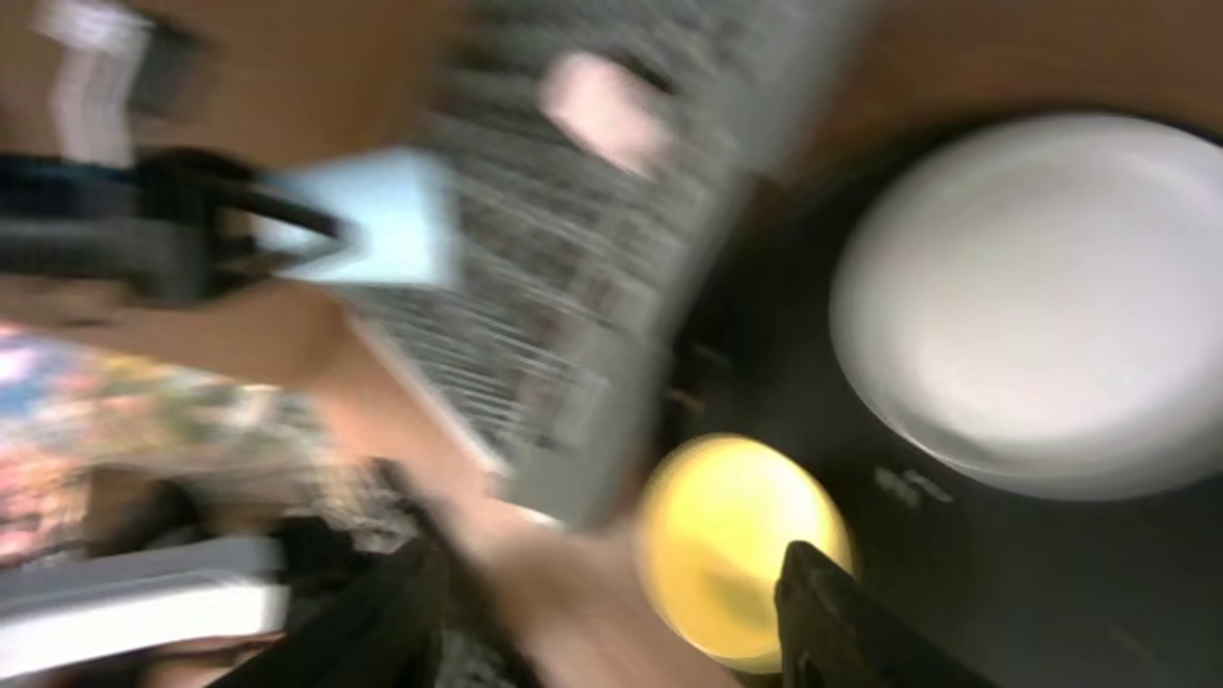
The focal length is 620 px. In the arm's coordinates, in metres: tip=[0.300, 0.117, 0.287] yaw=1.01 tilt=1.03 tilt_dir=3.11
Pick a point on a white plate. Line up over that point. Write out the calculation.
White plate: at (1029, 293)
Going straight down, the gripper lands at: (998, 598)
Error right in the image ≈ 0.047 m
Error up in the image ≈ 0.150 m
Image right, in the arm's axes = (cos(yaw), sin(yaw)) = (cos(1.01), sin(1.01)) = (0.532, 0.847)
Image up, in the arm's axes = (-sin(yaw), cos(yaw)) = (-0.847, 0.532)
Move = error right × image right + error up × image up = 0.047 × (0.532, 0.847) + 0.150 × (-0.847, 0.532) = (-0.102, 0.120) m
Target = tip + move = (0.300, 0.117) + (-0.102, 0.120) = (0.198, 0.237) m
Length of the move = √((-0.102)² + 0.120²) = 0.157 m
Lined up before moving (within 0.02 m)? 0.157 ≥ 0.02, so no
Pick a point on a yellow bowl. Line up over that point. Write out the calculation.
Yellow bowl: at (736, 503)
Going straight down, the gripper lands at: (998, 598)
Error right in the image ≈ -0.135 m
Error up in the image ≈ 0.058 m
Image right, in the arm's axes = (cos(yaw), sin(yaw)) = (cos(1.01), sin(1.01)) = (0.532, 0.847)
Image up, in the arm's axes = (-sin(yaw), cos(yaw)) = (-0.847, 0.532)
Move = error right × image right + error up × image up = -0.135 × (0.532, 0.847) + 0.058 × (-0.847, 0.532) = (-0.121, -0.083) m
Target = tip + move = (0.300, 0.117) + (-0.121, -0.083) = (0.179, 0.034) m
Length of the move = √((-0.121)² + (-0.083)²) = 0.147 m
Lined up before moving (within 0.02 m)? 0.147 ≥ 0.02, so no
